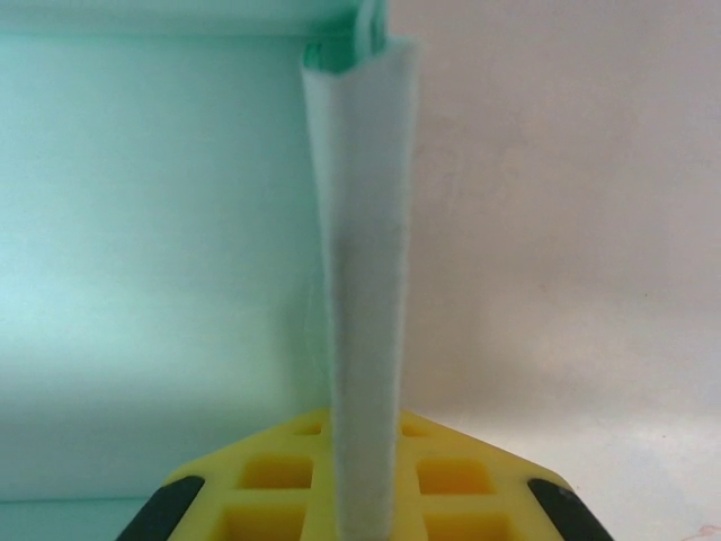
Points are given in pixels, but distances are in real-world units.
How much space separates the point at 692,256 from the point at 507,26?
60 mm

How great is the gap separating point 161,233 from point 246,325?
2.4 centimetres

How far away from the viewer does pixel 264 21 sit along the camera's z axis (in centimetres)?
7.0

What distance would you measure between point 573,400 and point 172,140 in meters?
0.100

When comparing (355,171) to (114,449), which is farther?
(114,449)

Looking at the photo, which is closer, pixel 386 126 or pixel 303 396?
pixel 386 126

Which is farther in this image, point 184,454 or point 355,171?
point 184,454

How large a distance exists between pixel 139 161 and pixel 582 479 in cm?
12.2

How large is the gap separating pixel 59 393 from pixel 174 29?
0.252ft

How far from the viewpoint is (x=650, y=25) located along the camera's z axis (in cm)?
7.4

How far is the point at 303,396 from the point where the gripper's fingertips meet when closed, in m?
0.015

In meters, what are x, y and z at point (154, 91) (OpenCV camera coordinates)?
(-0.034, -0.030, 0.073)

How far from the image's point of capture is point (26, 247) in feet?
0.266

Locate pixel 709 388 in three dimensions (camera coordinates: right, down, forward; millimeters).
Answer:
(81, 27, 102)

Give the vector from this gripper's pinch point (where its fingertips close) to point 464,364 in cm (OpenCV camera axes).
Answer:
(2.2, -1.3, 0.2)

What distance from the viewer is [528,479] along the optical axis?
0.205ft

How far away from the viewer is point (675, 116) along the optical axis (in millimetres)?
80

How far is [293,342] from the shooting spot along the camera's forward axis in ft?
0.296

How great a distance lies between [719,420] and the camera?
0.105 m

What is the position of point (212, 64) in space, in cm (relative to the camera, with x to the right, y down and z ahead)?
(-2.4, -3.3, 7.2)

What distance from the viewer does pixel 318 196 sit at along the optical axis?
0.079m

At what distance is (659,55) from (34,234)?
0.116m

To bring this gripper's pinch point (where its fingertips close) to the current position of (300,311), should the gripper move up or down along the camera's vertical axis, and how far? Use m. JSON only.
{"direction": "up", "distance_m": 0.025}

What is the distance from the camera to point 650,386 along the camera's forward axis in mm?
100

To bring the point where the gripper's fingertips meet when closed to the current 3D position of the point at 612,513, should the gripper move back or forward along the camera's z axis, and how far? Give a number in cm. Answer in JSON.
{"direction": "forward", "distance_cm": 2.0}
